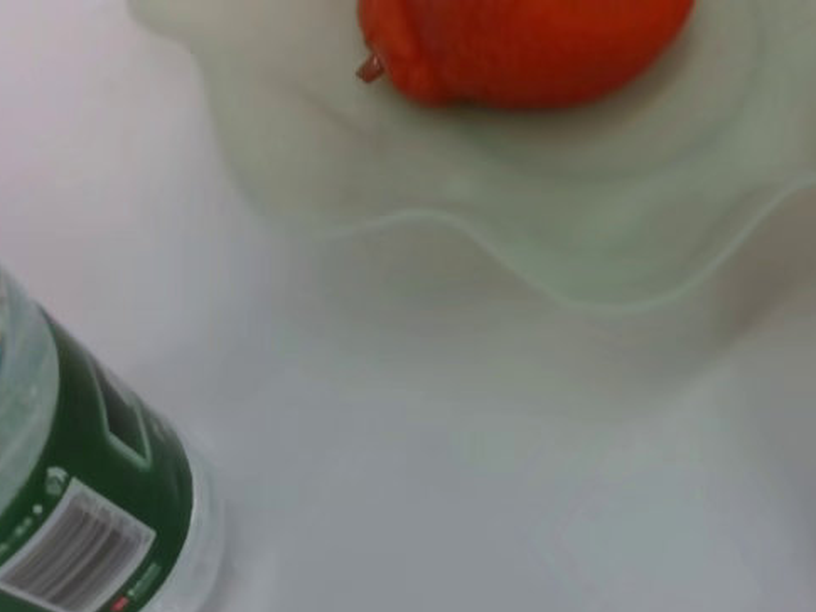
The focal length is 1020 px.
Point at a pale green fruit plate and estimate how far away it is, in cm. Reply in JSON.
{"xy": [649, 253], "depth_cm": 25.5}
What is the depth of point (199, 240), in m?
0.270
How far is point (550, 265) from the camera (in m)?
0.256
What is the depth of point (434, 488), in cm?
23.5
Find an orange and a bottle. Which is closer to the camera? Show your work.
Orange: at (516, 41), depth ≈ 23.5 cm
Bottle: at (69, 523), depth ≈ 17.0 cm
Compare the depths: 17.0 < 23.5
Closer to the camera: bottle
